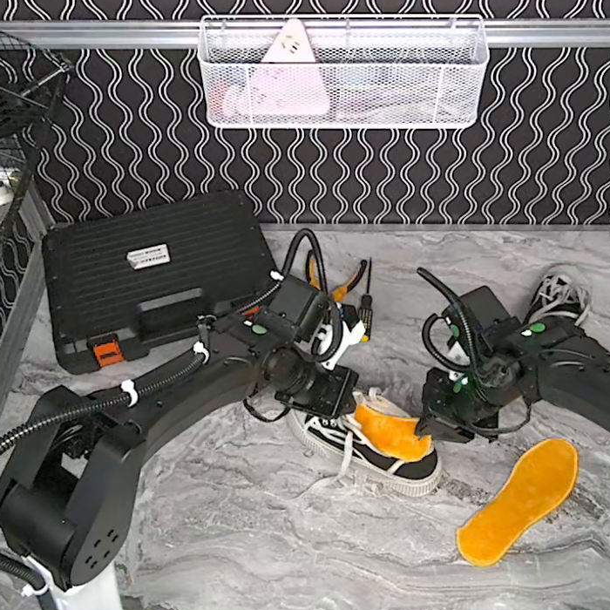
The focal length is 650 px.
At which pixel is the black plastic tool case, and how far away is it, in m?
(116, 285), 1.057 m
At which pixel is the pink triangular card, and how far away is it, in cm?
(274, 91), 89.6 cm
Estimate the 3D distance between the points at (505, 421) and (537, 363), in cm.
38.4
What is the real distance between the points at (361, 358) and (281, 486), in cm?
24.5
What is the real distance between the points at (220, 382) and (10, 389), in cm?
57.8
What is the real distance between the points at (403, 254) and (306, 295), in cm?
50.2
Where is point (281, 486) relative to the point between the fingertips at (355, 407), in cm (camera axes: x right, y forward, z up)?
-10.4, 2.8, -11.6
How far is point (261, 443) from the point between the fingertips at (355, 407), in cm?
16.6
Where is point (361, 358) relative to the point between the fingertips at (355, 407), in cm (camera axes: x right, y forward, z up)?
1.7, 16.0, 5.1
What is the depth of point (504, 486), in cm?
91.3
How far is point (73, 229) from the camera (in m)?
1.152
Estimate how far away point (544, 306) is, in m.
1.024
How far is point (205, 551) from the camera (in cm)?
86.3
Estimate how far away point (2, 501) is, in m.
0.498
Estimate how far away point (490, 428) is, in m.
0.802
